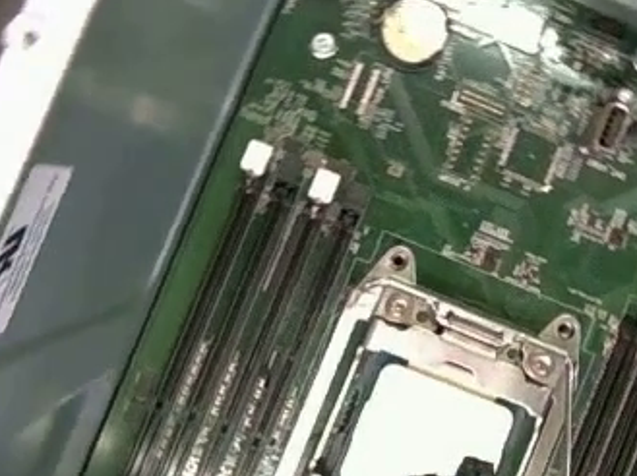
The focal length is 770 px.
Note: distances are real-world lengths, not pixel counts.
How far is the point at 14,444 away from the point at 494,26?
0.173 m

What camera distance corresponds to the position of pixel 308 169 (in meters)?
0.231

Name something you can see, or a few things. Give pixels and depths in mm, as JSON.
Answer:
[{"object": "round silver coin battery", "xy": [415, 24], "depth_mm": 228}, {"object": "cpu", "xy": [430, 432], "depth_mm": 227}]

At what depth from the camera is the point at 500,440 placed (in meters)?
0.227

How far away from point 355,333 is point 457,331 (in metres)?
0.031

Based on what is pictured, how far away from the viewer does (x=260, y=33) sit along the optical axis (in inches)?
9.13

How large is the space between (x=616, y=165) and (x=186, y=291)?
0.138 metres

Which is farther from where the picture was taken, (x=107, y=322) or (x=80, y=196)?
(x=107, y=322)

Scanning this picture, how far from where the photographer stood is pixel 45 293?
14.9 cm

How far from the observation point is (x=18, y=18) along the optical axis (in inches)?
3.31

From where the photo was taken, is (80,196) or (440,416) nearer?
(80,196)

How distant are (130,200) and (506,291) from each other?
4.62 inches

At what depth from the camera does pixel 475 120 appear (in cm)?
23.3

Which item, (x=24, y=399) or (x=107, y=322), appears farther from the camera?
(x=107, y=322)

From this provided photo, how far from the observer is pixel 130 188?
17.4 centimetres

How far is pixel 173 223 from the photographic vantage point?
0.743ft

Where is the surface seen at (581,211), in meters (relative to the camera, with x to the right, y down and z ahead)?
(0.082, -0.008, 0.232)

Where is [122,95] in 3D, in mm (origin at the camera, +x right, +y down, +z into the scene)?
(-36, -26, 145)
